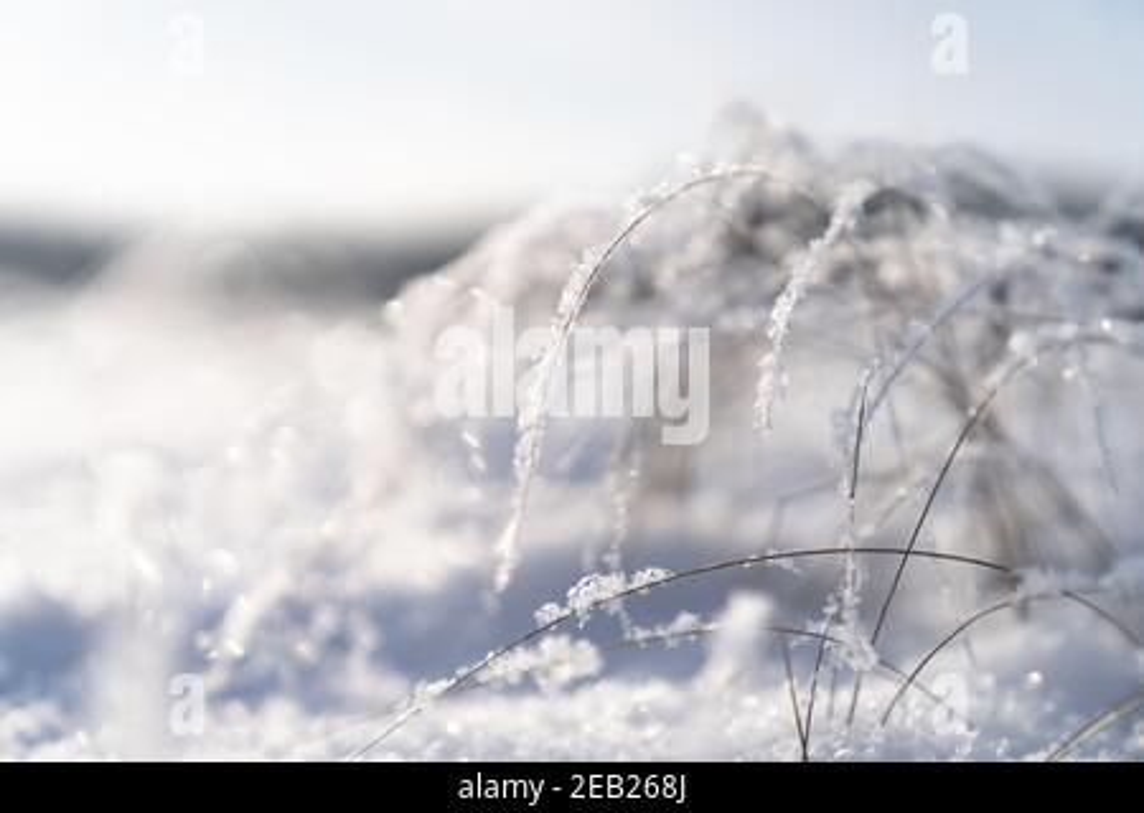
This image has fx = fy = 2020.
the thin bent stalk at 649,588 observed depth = 0.515 metres.
